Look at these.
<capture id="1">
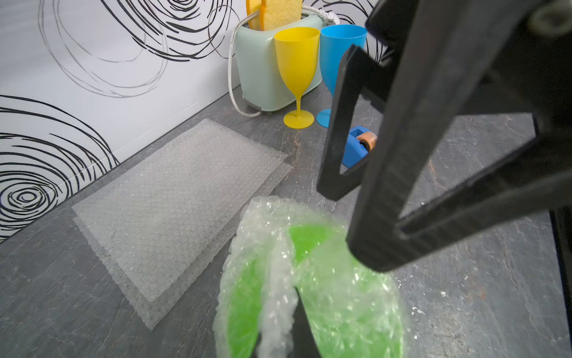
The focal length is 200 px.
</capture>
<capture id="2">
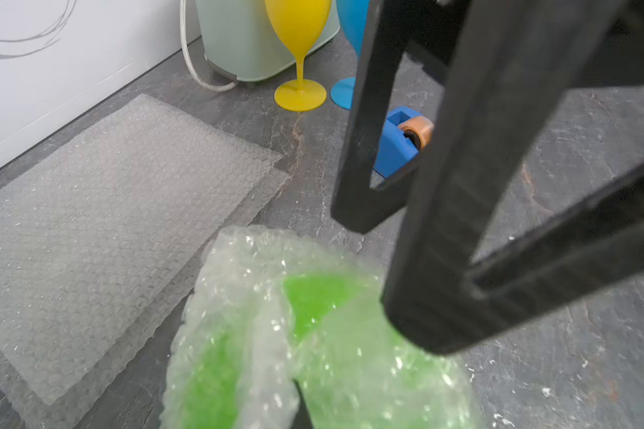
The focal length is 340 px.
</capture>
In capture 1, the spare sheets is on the left.
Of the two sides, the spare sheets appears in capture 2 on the left.
